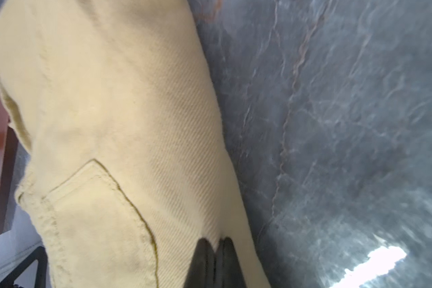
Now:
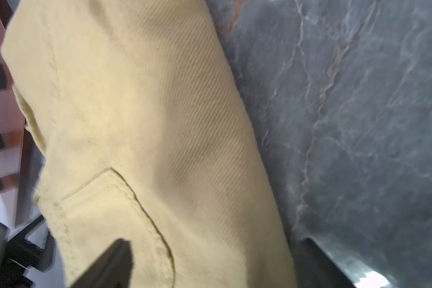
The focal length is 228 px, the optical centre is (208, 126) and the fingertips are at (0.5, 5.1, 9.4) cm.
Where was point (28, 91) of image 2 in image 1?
[13, 86]
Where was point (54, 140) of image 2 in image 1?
[42, 132]
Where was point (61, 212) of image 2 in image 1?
[49, 205]
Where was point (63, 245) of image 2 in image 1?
[51, 239]
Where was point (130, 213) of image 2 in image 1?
[115, 203]
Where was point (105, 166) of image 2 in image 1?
[89, 157]
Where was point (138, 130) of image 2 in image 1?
[119, 120]
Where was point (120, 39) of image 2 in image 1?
[103, 25]
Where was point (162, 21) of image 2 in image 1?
[145, 12]
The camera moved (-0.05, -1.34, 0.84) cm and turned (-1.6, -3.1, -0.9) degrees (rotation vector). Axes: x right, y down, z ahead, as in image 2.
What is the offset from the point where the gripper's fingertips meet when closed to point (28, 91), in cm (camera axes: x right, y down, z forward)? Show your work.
Same point in image 1: (13, 86)
Lens distortion: small
With the camera's turn undone = (13, 86) rotated by (1.6, 3.1, 0.9) degrees = (33, 78)
Shift in y = 78 - 91 = -13 px
Pixels from centre = 78 - 126 = -48 px
Depth = (focal length · move down - pixels from centre · move ahead) / shift = (228 · (-1.34) - (-48) · 0.84) / (-13) = (-305.52 - (-40.32)) / (-13) = -265.2 / (-13) = 20.4 cm
Right of the camera ≈ -16.1 cm
Down from the camera ≈ -2.9 cm
From the fingertips = (right, down, depth) - fingertips = (-16.1, -2.9, 20.4) - (0.5, 5.1, 9.4) = (-16.6, -8.0, 11.0) cm
Would closing now pinch that exact spot? no
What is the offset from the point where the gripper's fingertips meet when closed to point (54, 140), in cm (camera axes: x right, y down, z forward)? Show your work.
Same point in image 1: (42, 132)
Lens distortion: small, but non-square pixels can throw off triangulation
Estimated depth ≈ 18.3 cm
Right of the camera = (x - centre x) · depth / focal length = (54 - 208) · 18.3 / 228 = -12.4 cm
Down from the camera = (y - centre y) · depth / focal length = (140 - 126) · 18.3 / 228 = 1.1 cm
From the fingertips = (right, down, depth) - fingertips = (-12.4, 1.1, 18.3) - (0.5, 5.1, 9.4) = (-12.9, -4.0, 8.9) cm
Would closing now pinch that exact spot? no
